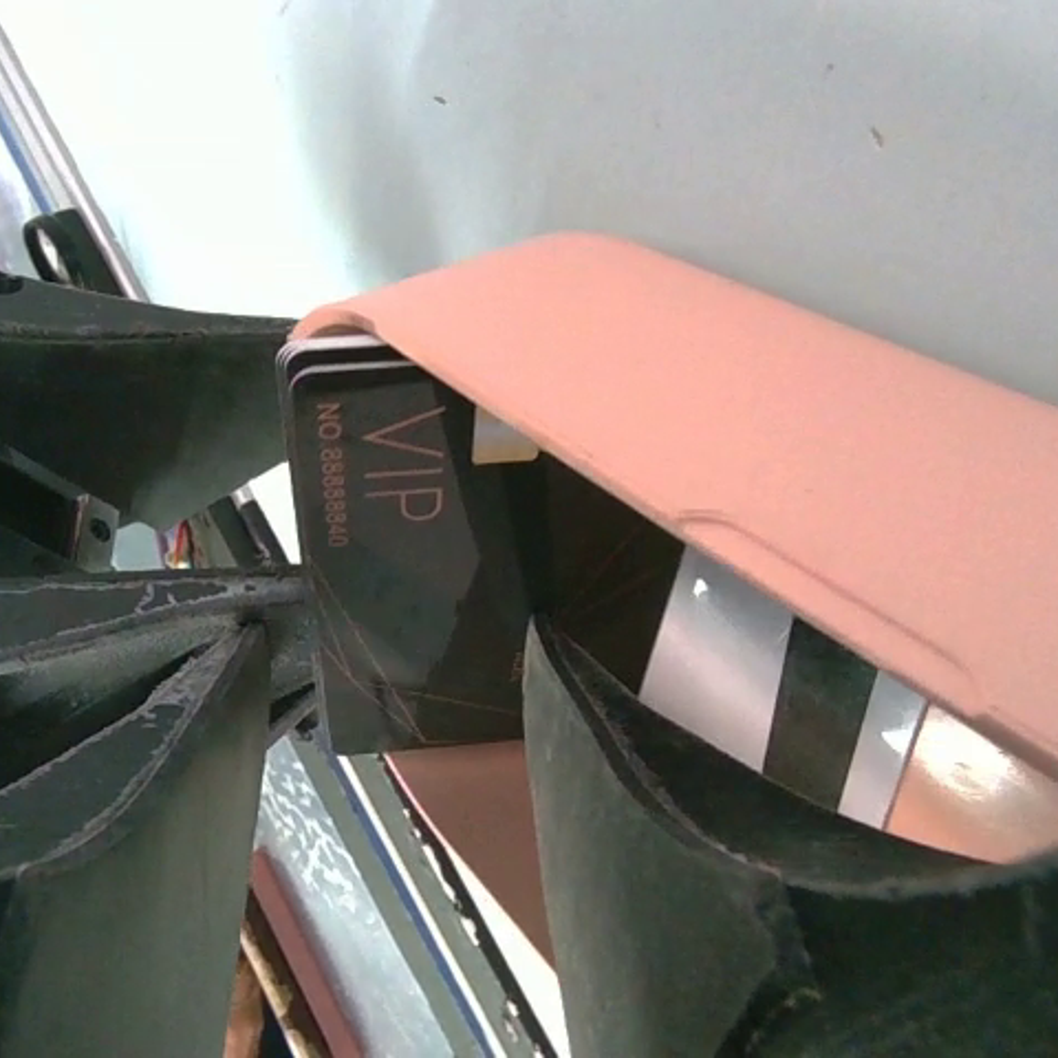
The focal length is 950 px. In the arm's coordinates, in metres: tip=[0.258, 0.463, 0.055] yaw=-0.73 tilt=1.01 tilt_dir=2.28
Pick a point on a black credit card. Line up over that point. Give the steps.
Black credit card: at (400, 554)
Spot straight below the gripper: (597, 537)
Error right in the picture ≈ 0.002 m
Error up in the picture ≈ 0.020 m
Picture right, in the arm's axes = (cos(yaw), sin(yaw)) = (cos(-0.73), sin(-0.73)) = (0.745, -0.667)
Picture up, in the arm's axes = (-sin(yaw), cos(yaw)) = (0.667, 0.745)
Move = error right · picture right + error up · picture up = 0.002 · (0.745, -0.667) + 0.020 · (0.667, 0.745) = (0.015, 0.014) m
Target = tip + move = (0.258, 0.463) + (0.015, 0.014) = (0.273, 0.477) m
Length of the move = √(0.015² + 0.014²) = 0.021 m
Already lined up (within 0.02 m)? 0.021 ≥ 0.02, so no
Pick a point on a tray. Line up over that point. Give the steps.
Tray: at (834, 483)
Spot straight below the gripper: (597, 537)
Error right in the picture ≈ 0.050 m
Error up in the picture ≈ 0.063 m
Picture right, in the arm's axes = (cos(yaw), sin(yaw)) = (cos(-0.73), sin(-0.73)) = (0.745, -0.667)
Picture up, in the arm's axes = (-sin(yaw), cos(yaw)) = (0.667, 0.745)
Move = error right · picture right + error up · picture up = 0.050 · (0.745, -0.667) + 0.063 · (0.667, 0.745) = (0.079, 0.014) m
Target = tip + move = (0.258, 0.463) + (0.079, 0.014) = (0.337, 0.477) m
Length of the move = √(0.079² + 0.014²) = 0.080 m
Already lined up (within 0.02 m)? 0.080 ≥ 0.02, so no
